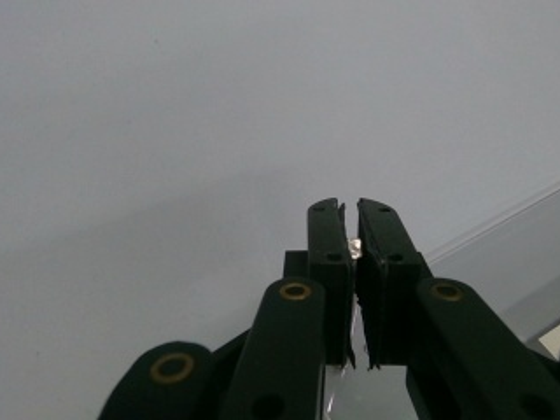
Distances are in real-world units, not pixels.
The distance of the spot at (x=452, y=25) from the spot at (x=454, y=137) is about 8.6 cm.
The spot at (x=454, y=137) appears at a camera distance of 18.9 cm.
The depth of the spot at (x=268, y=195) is 16.3 cm.
